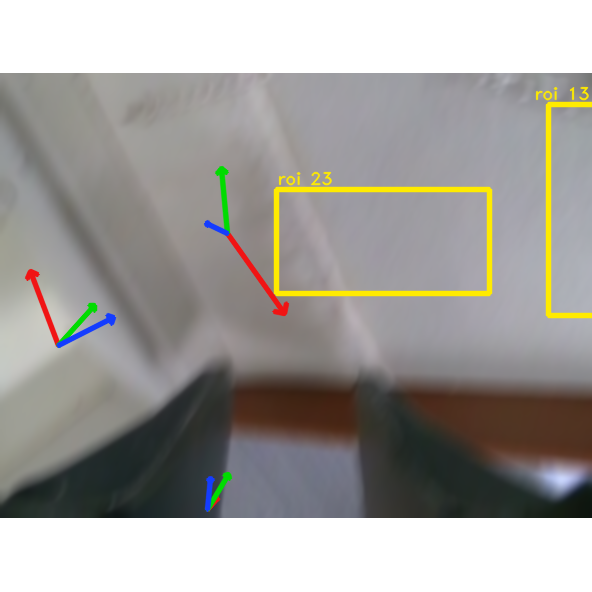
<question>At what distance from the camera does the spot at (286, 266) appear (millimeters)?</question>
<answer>155</answer>
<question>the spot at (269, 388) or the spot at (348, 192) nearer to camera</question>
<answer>spot at (348, 192)</answer>
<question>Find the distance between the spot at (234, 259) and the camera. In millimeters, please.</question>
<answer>163</answer>
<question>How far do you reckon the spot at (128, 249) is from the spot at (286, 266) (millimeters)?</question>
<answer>45</answer>
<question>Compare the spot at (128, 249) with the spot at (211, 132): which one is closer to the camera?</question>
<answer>spot at (211, 132)</answer>
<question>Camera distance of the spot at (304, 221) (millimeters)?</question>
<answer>144</answer>
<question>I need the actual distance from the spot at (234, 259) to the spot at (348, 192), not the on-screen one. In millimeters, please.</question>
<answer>43</answer>
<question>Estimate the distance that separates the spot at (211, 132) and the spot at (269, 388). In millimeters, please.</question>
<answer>82</answer>
